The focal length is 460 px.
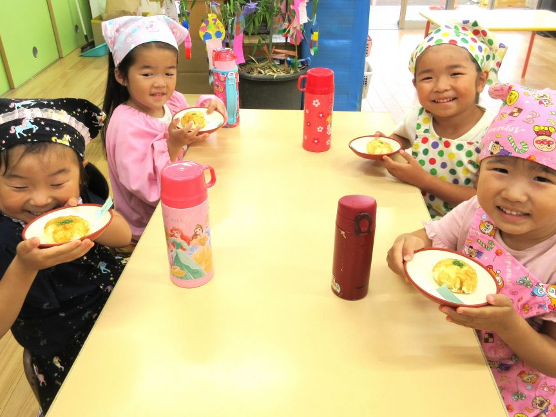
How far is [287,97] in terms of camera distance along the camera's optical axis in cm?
259

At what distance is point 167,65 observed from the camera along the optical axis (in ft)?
4.85

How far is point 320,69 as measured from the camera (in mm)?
1372

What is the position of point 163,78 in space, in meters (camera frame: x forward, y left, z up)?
(1.48, 0.37, 0.41)

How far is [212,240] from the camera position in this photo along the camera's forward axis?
106 centimetres

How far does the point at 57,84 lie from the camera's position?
13.7 feet

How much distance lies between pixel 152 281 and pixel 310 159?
67cm

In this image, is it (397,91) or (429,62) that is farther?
(397,91)

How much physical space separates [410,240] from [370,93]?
11.6ft

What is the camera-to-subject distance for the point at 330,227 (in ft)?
3.62

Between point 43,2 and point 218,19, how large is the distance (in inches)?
142

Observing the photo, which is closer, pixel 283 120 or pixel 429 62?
pixel 429 62

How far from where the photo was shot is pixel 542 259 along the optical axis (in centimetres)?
93

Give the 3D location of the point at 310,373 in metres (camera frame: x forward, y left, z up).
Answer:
(0.75, -0.05, -0.27)

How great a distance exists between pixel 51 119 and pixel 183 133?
1.60 ft

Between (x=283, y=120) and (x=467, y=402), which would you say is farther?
(x=283, y=120)

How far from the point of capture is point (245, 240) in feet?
3.47

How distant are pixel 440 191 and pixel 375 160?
0.70 ft

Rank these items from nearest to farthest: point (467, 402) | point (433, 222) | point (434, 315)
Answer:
point (467, 402) → point (434, 315) → point (433, 222)

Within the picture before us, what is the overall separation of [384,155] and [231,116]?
0.60 meters

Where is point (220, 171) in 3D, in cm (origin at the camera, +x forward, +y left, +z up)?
(135, 17, 11)

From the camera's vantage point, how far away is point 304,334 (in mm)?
818

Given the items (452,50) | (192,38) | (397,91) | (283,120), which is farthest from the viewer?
(397,91)
